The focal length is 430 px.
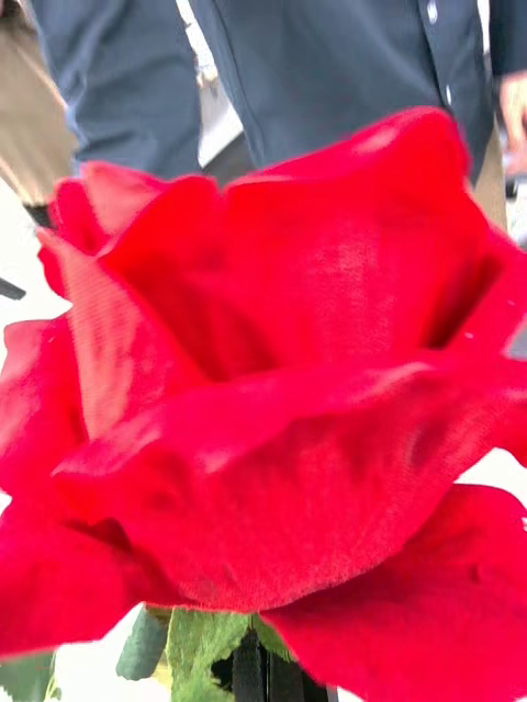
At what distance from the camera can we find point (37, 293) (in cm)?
103.9

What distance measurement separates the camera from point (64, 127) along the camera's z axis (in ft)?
3.702

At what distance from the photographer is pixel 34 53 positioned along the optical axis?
3.353ft

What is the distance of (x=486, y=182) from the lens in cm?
59.5

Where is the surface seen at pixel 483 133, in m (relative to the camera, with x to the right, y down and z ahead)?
(0.293, -0.285, 0.555)

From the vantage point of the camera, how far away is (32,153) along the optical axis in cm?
112.8

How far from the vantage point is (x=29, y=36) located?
1.004 metres

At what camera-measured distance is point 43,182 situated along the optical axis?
1.180 m

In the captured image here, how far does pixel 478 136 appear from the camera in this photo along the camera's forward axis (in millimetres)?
551

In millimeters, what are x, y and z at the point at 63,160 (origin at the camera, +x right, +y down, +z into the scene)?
(-530, -523, 1165)

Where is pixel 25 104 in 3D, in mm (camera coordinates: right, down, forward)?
(-579, -619, 1064)

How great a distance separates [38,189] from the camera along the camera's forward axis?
118.9 cm
